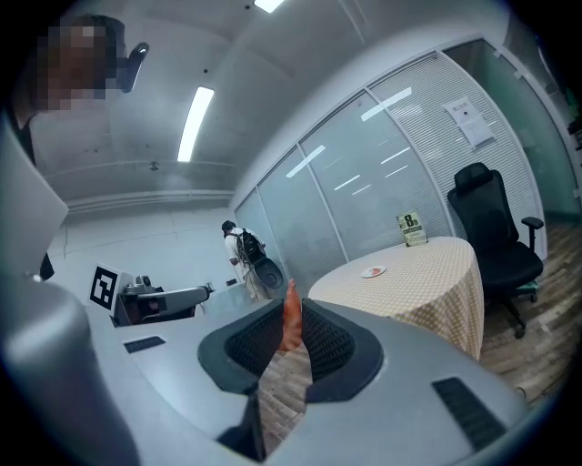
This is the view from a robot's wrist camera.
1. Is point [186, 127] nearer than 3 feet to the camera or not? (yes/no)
No
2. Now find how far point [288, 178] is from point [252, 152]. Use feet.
3.7 feet
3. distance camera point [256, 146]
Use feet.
7.3 feet
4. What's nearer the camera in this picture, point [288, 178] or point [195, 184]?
Point [288, 178]
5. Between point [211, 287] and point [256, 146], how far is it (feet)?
9.3 feet
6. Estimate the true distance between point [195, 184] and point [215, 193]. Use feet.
1.8 feet
